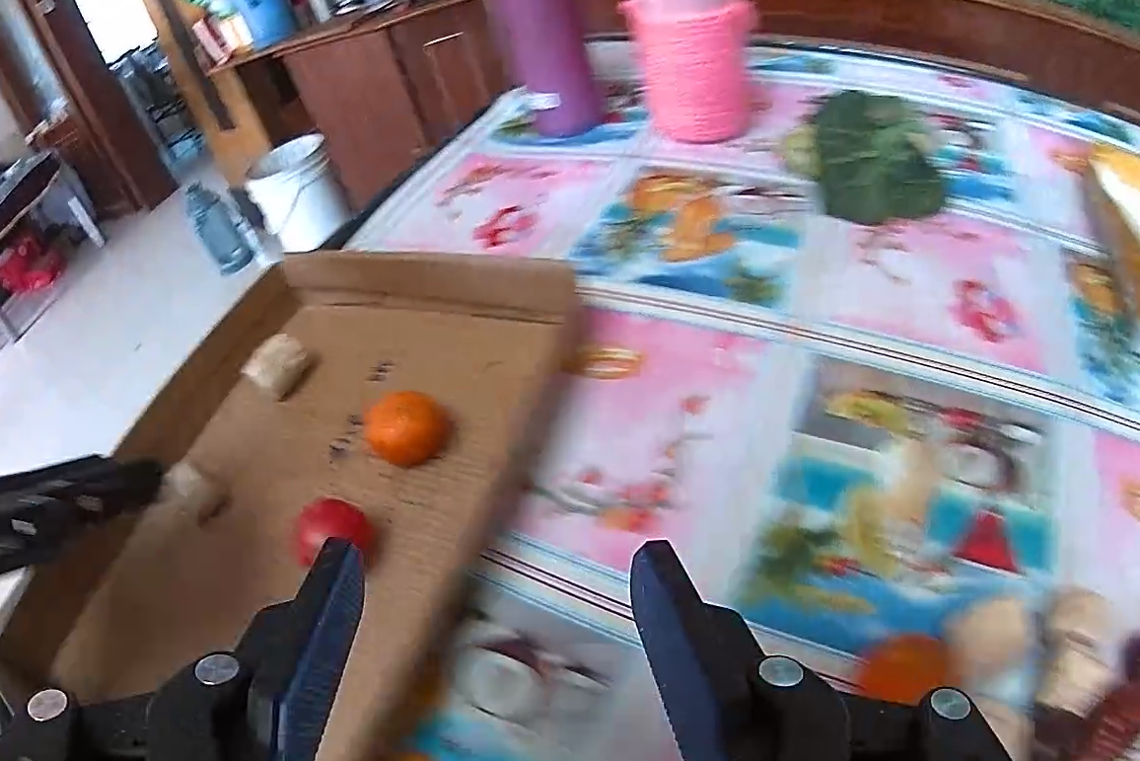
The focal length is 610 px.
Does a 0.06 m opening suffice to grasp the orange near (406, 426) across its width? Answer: Yep
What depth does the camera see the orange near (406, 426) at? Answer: 24.7 cm
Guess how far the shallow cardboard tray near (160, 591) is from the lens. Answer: 24.9 cm
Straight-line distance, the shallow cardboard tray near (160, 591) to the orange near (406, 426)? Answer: 15.0 cm
